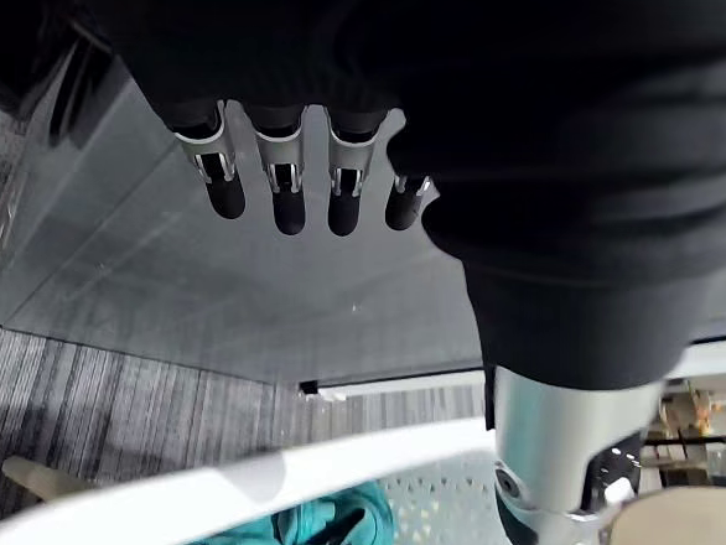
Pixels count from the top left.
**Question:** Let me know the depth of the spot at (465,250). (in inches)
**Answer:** about 2.5in

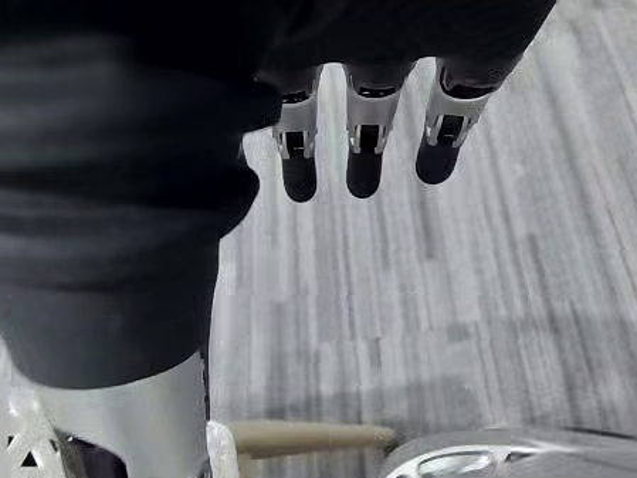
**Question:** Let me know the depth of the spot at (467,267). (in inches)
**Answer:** about 24.5in

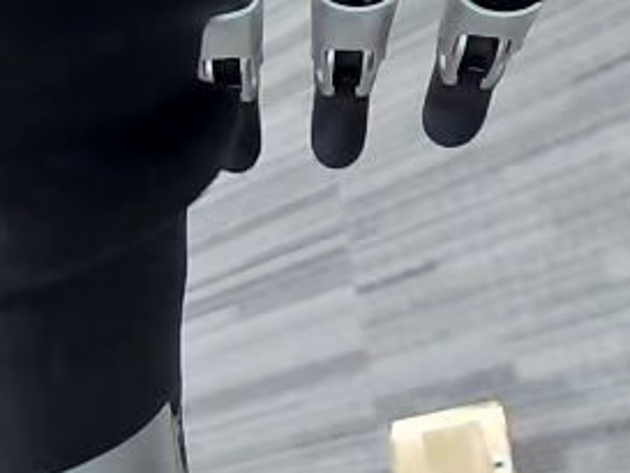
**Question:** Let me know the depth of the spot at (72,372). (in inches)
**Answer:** about 2.2in

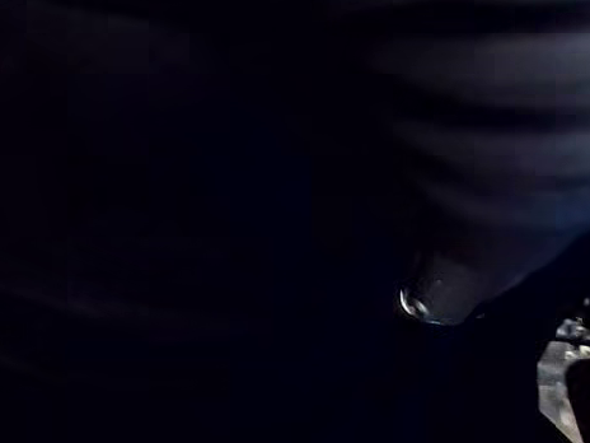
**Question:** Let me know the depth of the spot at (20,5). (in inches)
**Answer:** about 3.4in

